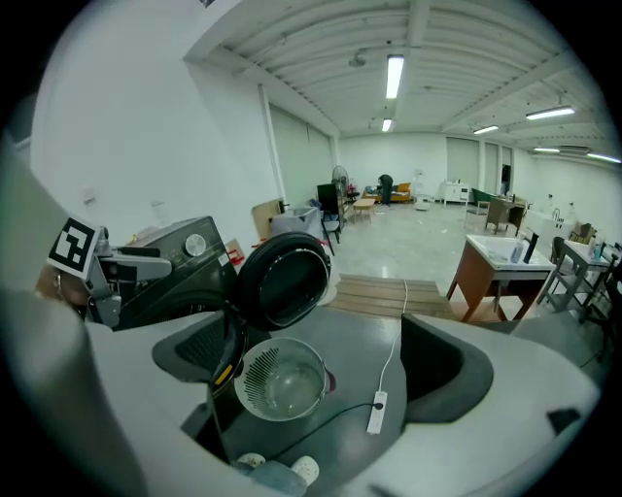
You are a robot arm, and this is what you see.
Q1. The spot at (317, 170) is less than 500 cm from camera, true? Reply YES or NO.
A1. YES

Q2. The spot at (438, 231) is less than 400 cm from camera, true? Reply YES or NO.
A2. YES

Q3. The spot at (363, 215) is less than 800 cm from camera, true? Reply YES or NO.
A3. YES

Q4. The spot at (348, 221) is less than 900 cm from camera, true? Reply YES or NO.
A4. YES

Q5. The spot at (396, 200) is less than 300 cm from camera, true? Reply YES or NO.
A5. NO

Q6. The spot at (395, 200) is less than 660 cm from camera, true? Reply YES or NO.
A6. YES

